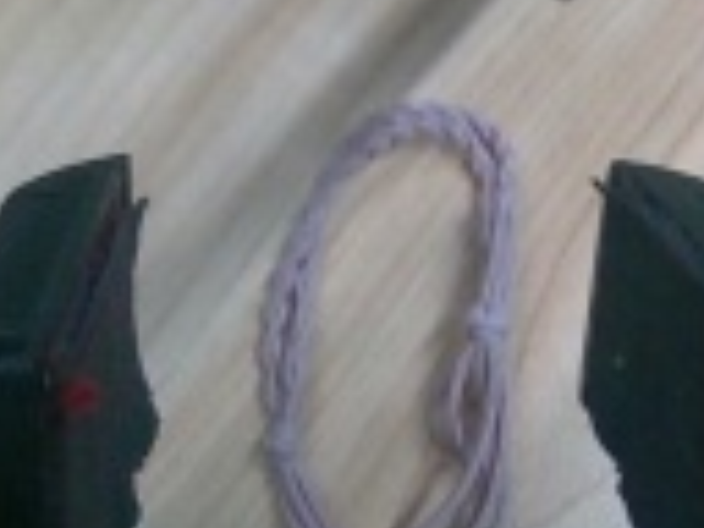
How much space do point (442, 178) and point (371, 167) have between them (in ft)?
0.04

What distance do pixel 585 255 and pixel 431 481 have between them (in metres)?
0.04

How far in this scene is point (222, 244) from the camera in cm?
17.8

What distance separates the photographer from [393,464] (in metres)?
0.17

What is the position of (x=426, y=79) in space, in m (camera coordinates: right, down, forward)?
(0.011, -0.029, 0.191)

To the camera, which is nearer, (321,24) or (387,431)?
(387,431)

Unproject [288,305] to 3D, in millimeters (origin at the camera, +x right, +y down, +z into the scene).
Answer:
(-10, 6, 175)

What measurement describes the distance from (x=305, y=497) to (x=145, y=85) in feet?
0.23

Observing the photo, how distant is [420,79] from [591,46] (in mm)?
29

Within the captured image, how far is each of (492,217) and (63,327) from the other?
0.357 ft

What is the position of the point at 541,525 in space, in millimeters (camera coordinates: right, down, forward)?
(25, 35, 166)

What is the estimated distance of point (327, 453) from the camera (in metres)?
0.17

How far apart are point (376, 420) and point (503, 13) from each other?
0.07 metres

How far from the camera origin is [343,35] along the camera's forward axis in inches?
7.62

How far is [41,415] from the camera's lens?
0.07 meters

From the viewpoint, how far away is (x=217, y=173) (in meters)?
0.18

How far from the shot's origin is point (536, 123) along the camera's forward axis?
0.622 ft

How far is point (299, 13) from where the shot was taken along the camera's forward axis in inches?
7.65

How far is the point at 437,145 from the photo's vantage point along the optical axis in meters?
0.19
